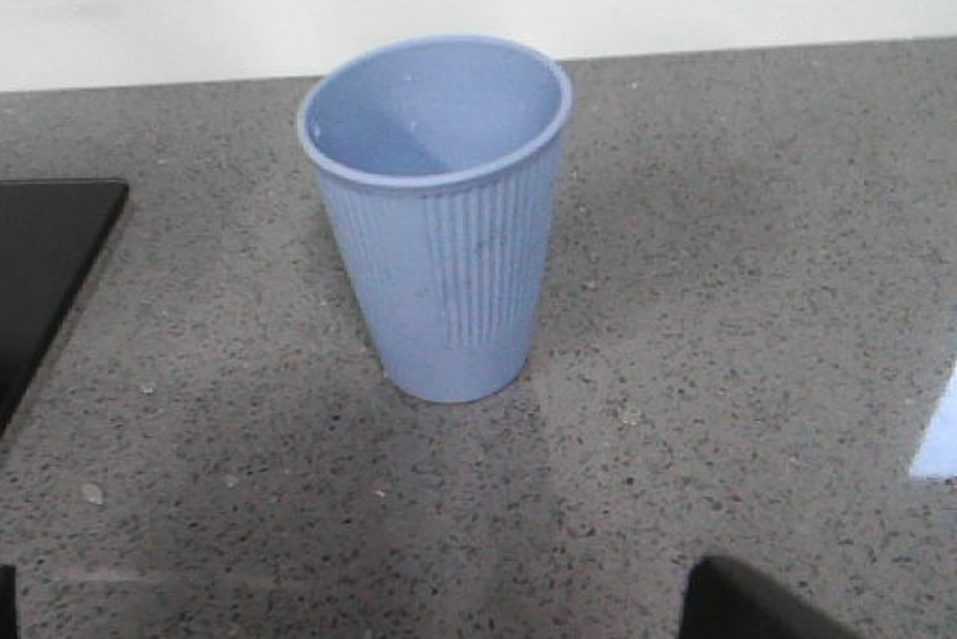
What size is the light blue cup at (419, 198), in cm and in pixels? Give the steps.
Real span ≈ 11.7 cm
Edge pixels: (391, 379), (446, 36)
Span in the image = √((446 − 391)² + (379 − 36)²) = 347 px
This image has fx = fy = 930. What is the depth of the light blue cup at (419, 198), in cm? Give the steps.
Distance from the camera = focal length × real span ÷ span in the image = 930 × 11.7 ÷ 347 = 31.4 cm
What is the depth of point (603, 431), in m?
0.317
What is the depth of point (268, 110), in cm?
49.5
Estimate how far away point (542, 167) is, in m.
0.262
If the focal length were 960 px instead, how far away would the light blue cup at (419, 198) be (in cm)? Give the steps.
Distance from the camera = focal length × real span ÷ span in the image = 960 × 11.7 ÷ 347 = 32.4 cm
